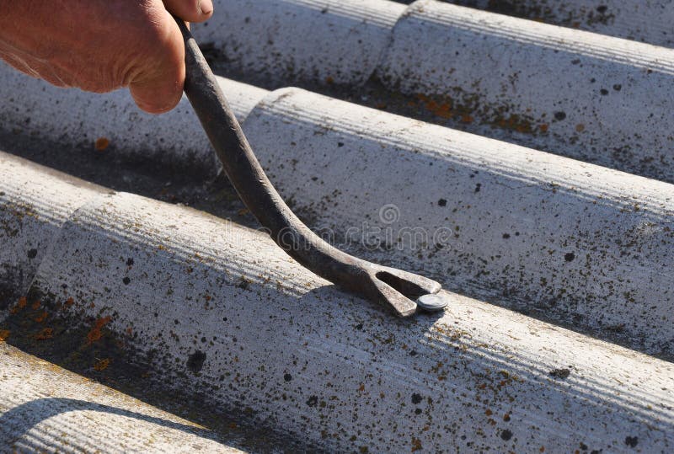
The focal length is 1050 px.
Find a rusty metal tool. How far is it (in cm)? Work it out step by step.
Position in the image: (280, 211)
Edges: (176, 19), (398, 315)
Apparent span = sqrt((398 - 176)**2 + (315 - 19)**2) = 370 px
Actual span ~ 21.0 cm
Distance = focal length * actual span / apparent span = 1050 * 21.0 / 370 = 59.6 cm
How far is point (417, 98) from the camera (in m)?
0.76
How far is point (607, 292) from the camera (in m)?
0.60
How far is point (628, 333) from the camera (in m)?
0.58
